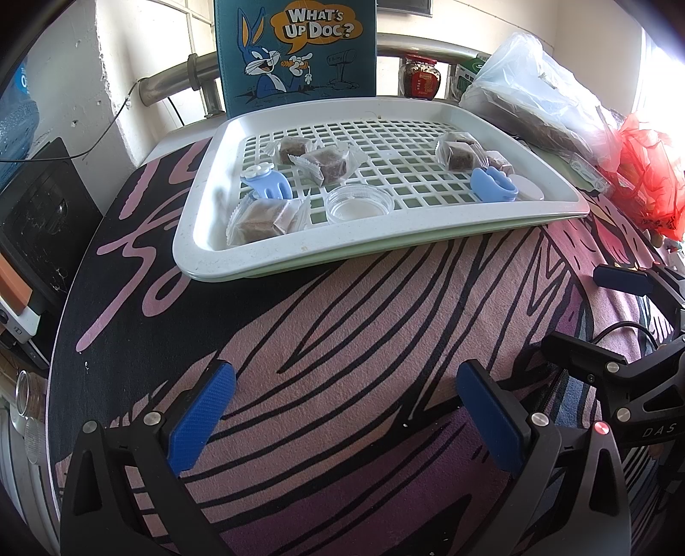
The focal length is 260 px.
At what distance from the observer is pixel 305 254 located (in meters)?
0.106

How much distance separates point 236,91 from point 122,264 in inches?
12.82

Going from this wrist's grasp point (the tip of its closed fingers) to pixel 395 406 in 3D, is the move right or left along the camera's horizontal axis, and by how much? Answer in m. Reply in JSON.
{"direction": "right", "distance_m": 0.022}

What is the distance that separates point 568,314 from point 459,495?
0.131 metres

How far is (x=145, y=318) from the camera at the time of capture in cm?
12.7

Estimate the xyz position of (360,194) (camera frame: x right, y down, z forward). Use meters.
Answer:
(0.011, -0.063, 0.172)

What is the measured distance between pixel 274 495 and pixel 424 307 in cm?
11.5

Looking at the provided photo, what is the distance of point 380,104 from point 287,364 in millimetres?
314

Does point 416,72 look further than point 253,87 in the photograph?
Yes

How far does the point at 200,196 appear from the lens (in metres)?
0.137

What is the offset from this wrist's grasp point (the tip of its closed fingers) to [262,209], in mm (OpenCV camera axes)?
(-44, -77, 3)

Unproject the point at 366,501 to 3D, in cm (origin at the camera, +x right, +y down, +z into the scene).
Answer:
(0.9, 8.5, 7.8)

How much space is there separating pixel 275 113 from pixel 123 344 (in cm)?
27.9

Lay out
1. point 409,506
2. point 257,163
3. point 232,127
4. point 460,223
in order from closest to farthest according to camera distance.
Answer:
1. point 409,506
2. point 460,223
3. point 257,163
4. point 232,127

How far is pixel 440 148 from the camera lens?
19.2cm

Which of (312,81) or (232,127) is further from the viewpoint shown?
(312,81)

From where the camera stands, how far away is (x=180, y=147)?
11.60 inches

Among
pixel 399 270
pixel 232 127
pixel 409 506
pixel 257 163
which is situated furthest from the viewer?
pixel 232 127

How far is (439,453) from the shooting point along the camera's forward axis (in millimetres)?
88

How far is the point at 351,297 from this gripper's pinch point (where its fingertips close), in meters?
0.030

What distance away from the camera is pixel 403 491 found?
80 millimetres

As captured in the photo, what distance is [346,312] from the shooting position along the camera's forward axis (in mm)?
131

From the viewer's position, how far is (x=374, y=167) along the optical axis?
197 mm

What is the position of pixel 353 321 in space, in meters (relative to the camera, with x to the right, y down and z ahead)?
(0.005, 0.017, 0.128)

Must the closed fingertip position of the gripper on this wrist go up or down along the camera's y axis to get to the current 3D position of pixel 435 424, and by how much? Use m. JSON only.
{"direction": "down", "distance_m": 0.024}

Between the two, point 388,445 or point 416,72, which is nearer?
point 388,445

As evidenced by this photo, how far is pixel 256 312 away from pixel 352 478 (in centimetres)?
9.3
